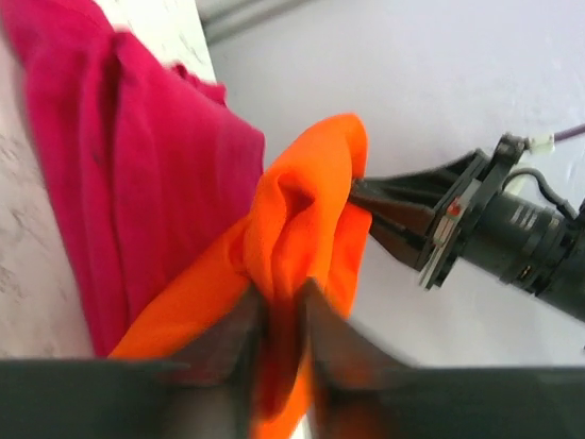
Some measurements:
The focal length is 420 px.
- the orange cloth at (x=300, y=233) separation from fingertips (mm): 24
